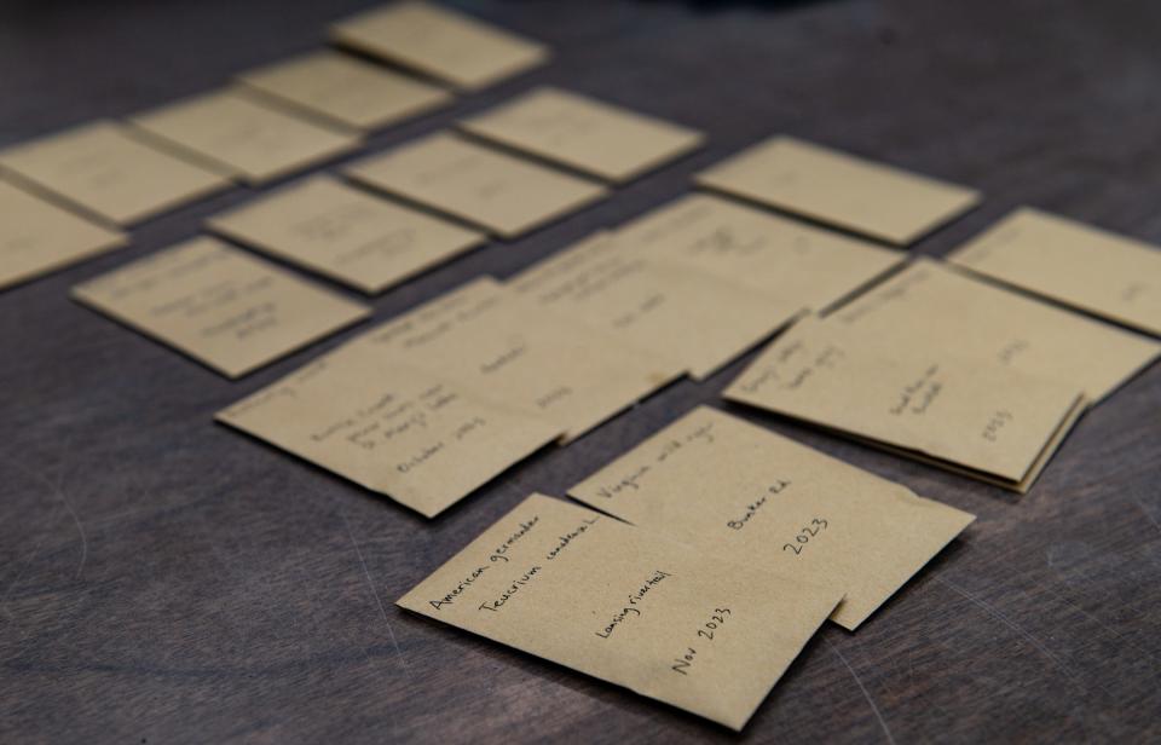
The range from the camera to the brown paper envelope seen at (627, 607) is 528 millimeters.
